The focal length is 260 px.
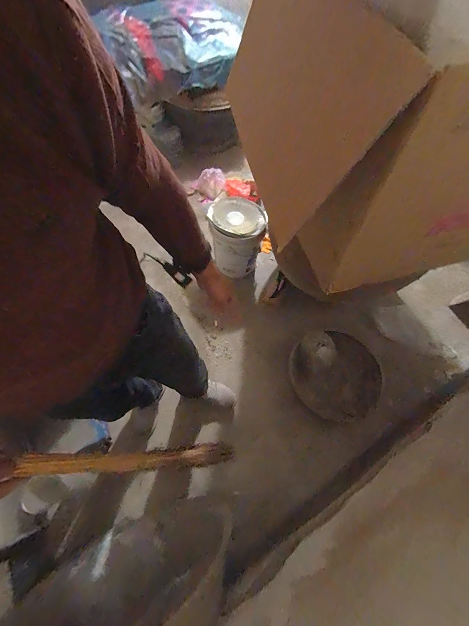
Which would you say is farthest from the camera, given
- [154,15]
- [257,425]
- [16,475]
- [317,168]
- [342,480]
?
[154,15]

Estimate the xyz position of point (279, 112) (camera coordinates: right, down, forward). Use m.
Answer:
(0.147, -0.662, 0.873)

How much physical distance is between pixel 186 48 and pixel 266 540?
2.46m

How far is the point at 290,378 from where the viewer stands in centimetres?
140.1

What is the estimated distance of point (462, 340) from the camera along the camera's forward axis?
151.7 cm

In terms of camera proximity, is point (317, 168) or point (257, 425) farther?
point (257, 425)

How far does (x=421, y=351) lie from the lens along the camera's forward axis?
4.953ft

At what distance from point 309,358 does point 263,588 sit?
913 mm

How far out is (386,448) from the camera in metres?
1.12

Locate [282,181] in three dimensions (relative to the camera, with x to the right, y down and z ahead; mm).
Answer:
(207, -563, 1135)

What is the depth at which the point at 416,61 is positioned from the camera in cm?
42.6

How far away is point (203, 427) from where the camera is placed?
51.42 inches

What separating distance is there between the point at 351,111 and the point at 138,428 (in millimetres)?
1399

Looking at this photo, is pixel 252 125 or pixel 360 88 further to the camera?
pixel 252 125

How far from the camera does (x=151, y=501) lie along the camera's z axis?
44.55 inches

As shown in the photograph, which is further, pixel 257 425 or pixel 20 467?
pixel 257 425

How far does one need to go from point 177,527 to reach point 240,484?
29.5cm

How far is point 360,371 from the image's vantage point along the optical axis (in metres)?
1.31

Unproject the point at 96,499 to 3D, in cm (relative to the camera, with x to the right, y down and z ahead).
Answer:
(-56.0, 75.9, 107.7)

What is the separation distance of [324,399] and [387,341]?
1.996ft

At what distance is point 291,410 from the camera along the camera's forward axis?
1.32 m

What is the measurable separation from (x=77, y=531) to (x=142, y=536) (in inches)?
9.22

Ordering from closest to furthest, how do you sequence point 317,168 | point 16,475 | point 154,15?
point 16,475, point 317,168, point 154,15
